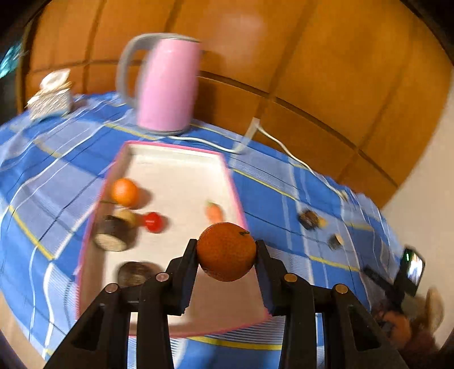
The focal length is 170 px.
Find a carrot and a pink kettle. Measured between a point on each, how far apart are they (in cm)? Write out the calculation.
Carrot: pixel (215, 213), depth ≈ 23.9 cm
Pink kettle: pixel (167, 85), depth ≈ 30.0 cm
Gap across the image ≈ 28.1 cm
Depth gap = 30.0 − 23.9 = 6.1 cm
Distance = √(gap across the image² + depth gap²) = √(28.1² + 6.1²) = 28.8 cm
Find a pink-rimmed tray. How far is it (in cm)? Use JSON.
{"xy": [176, 165], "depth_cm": 31.4}
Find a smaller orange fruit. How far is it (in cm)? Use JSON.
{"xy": [125, 192], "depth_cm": 19.2}
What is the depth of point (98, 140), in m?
0.299
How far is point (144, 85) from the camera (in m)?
0.292
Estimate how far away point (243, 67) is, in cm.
40.8
